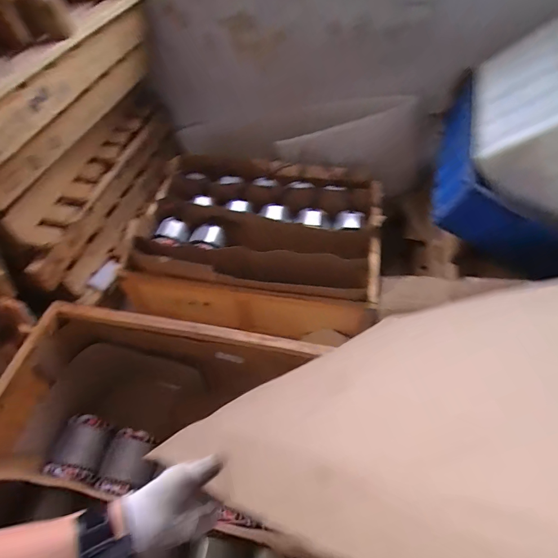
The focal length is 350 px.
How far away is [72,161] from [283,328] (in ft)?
3.266

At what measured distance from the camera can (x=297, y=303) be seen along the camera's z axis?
123.5cm

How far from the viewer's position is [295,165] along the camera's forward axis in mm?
1569

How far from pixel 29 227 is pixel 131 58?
2.445 feet

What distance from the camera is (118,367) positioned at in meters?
1.105

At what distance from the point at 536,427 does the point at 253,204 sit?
4.089 ft

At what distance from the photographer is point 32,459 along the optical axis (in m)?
1.009

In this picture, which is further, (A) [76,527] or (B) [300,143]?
(B) [300,143]

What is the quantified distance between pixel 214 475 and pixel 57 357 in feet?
2.662

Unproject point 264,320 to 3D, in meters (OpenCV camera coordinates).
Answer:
(-0.055, 0.158, 1.353)

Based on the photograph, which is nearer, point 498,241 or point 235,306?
point 498,241

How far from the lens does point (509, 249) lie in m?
1.009

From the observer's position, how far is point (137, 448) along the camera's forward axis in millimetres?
1063

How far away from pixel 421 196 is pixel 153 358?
1394 millimetres

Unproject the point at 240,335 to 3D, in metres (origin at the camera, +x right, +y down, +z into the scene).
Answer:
(-0.101, 0.149, 0.943)

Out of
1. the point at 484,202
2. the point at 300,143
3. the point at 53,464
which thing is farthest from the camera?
the point at 300,143

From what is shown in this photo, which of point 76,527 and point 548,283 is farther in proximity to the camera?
point 548,283

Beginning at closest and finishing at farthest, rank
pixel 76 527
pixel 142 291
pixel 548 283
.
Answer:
1. pixel 76 527
2. pixel 548 283
3. pixel 142 291

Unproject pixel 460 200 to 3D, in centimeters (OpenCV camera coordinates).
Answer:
(48.8, -21.2, 95.4)

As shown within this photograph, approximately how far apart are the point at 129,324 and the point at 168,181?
0.777 metres

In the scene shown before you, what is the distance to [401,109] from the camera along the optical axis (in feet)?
4.773

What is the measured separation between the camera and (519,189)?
0.890 m

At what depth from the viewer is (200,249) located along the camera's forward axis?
1278 mm
